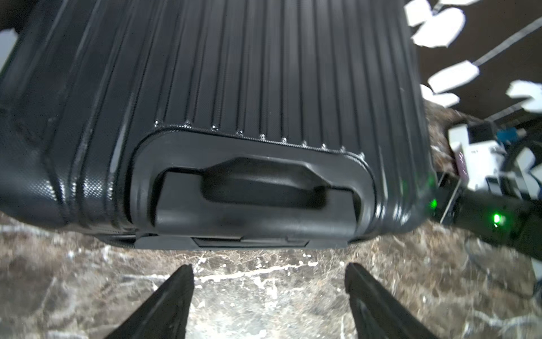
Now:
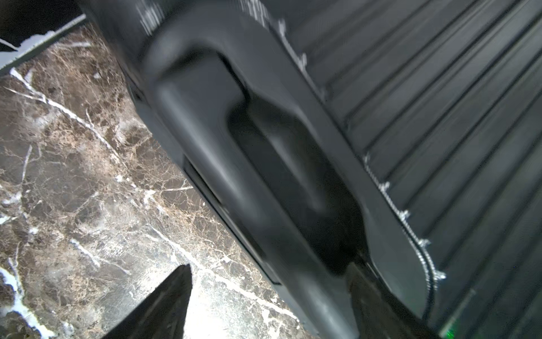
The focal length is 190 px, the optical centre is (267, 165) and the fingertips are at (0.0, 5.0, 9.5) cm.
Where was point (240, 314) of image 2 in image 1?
[237, 294]
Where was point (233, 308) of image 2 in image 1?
[228, 294]
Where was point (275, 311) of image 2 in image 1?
[264, 274]
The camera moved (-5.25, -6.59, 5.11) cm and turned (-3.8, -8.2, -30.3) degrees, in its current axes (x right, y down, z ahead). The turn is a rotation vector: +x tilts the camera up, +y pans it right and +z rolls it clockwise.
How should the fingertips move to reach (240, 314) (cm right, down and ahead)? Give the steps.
Match in image 1: (237, 294)
Lens distortion: small
Without the rotation = (237, 294) rotated by (3.8, 8.2, 30.3) degrees = (210, 250)
Parallax in y = 250 − 314 = -64 px
Pixels from centre = 250 − 165 = 85 px
Depth = (focal length × move down − pixels from centre × move ahead) / parallax = (190 × (-6.59) − 85 × 5.11) / (-64) = (-1252.1 − 434.35) / (-64) = -1686.45 / (-64) = 26.4 cm
Right of the camera ≈ -3.6 cm
Down from the camera ≈ 19.4 cm
Offset = (right, down, depth) − fingertips = (-3.6, 19.4, 26.4) − (0.0, 5.0, 9.5) = (-3.6, 14.4, 16.9) cm
Between the fingers? no
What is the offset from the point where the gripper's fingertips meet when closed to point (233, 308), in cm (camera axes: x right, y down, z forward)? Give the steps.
Match in image 1: (228, 294)
Lens distortion: small
Without the rotation = (228, 294) rotated by (3.8, 8.2, 30.3) degrees = (204, 245)
Parallax in y = 245 − 308 = -63 px
Pixels from centre = 245 − 165 = 80 px
Depth = (focal length × move down − pixels from centre × move ahead) / parallax = (190 × (-6.59) − 80 × 5.11) / (-63) = (-1252.1 − 408.8) / (-63) = -1660.9 / (-63) = 26.4 cm
Right of the camera ≈ -4.7 cm
Down from the camera ≈ 18.7 cm
Offset = (right, down, depth) − fingertips = (-4.7, 18.7, 26.4) − (0.0, 5.0, 9.5) = (-4.7, 13.7, 16.9) cm
Between the fingers? no
